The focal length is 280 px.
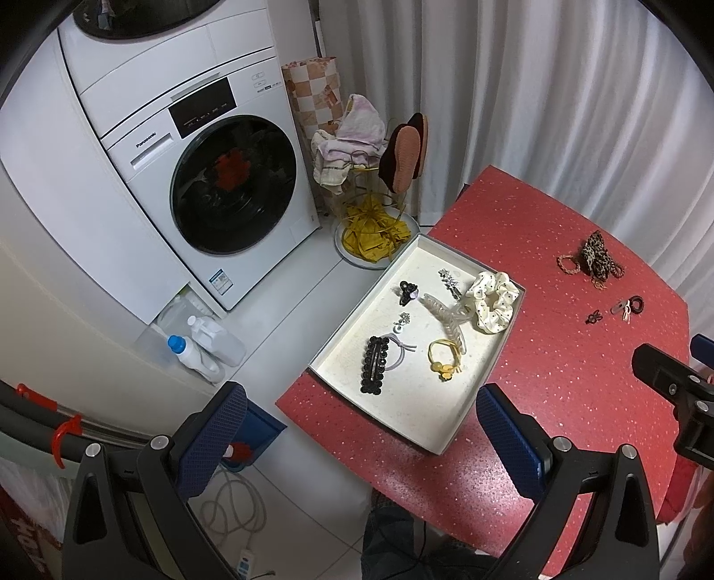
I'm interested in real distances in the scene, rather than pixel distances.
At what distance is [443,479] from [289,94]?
1208 millimetres

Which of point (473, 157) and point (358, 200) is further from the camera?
point (358, 200)

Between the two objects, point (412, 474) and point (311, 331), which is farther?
point (311, 331)

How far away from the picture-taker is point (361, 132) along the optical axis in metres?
0.762

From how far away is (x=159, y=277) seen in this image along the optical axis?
2.432 feet

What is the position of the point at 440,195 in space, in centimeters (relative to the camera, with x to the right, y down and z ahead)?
(35.6, -48.6, 110.8)

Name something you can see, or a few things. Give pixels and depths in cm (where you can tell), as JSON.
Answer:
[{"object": "black beaded clip", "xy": [375, 365], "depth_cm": 37.2}, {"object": "red table", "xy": [558, 393], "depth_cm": 33.3}, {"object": "grey tray", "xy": [491, 357]}]

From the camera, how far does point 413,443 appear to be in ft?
1.076

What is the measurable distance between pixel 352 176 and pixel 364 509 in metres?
1.369

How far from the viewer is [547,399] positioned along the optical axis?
332 millimetres

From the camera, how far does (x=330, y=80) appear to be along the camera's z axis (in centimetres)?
76.9

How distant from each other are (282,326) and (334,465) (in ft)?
1.872

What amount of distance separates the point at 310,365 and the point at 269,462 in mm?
699

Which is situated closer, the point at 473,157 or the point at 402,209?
the point at 473,157

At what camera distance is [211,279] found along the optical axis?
0.930m

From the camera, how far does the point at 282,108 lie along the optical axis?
0.737 m

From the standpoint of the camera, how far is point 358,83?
87.8 cm

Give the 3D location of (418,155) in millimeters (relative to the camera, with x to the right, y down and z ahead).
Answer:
(182, -466, 752)
